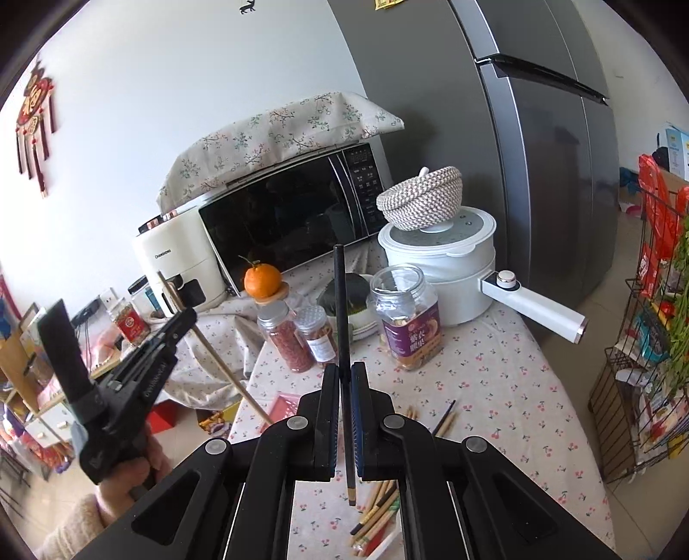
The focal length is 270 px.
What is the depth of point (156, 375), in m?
0.143
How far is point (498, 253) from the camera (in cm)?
57.4
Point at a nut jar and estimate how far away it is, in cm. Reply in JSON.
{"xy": [403, 300], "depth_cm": 38.3}
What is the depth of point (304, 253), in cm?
66.0
